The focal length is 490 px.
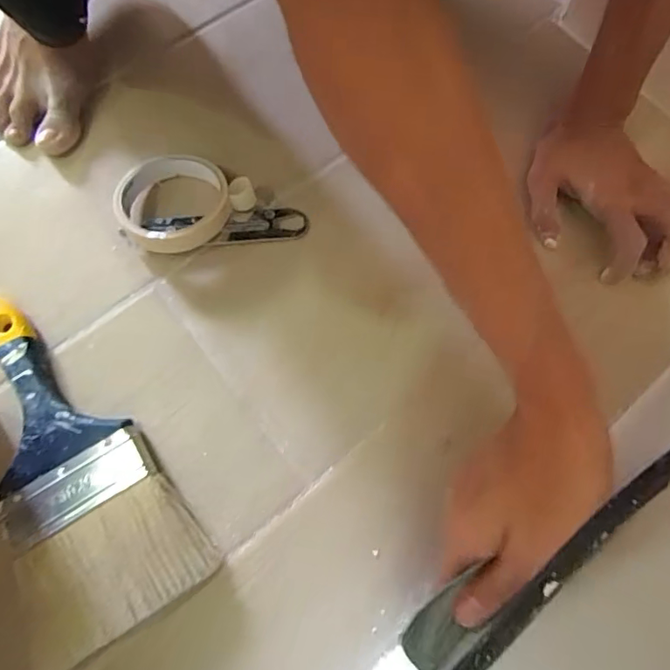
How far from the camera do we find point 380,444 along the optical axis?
0.356 m

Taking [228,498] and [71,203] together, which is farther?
[71,203]

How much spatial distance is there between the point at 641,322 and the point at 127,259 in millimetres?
427

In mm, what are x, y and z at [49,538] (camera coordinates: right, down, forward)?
(-180, 128, 320)

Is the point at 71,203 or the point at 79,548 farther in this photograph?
the point at 71,203

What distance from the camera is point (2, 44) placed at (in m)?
0.425

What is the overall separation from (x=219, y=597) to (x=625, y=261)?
0.378m

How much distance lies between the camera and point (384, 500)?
34.6 centimetres

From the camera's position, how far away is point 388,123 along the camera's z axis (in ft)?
0.752

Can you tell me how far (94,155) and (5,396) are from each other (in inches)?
8.43

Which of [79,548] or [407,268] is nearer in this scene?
[79,548]

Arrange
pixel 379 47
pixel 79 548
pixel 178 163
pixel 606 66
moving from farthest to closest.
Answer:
pixel 178 163, pixel 606 66, pixel 79 548, pixel 379 47

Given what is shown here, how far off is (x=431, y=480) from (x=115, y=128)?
1.336ft

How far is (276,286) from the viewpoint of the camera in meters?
0.400

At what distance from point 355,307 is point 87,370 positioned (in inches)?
8.28

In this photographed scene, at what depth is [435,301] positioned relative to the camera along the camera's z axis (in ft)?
1.229

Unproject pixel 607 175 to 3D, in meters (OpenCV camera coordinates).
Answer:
(0.213, -0.125, 0.375)

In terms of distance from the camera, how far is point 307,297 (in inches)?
15.70

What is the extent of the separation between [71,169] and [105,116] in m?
0.063

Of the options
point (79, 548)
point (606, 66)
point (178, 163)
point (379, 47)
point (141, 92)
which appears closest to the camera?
point (379, 47)

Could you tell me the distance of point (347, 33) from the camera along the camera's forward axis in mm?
218

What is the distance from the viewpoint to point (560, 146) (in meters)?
0.381

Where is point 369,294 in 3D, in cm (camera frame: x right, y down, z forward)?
(2.8, -3.3, 39.3)
